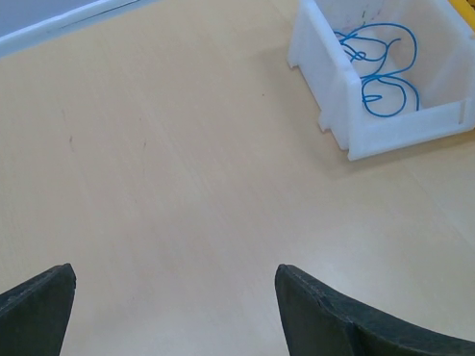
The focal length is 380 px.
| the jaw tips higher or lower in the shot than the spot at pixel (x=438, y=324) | higher |
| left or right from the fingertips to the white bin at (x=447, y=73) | right |
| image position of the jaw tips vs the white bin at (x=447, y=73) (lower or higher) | lower |
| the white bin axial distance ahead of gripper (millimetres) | 257 |
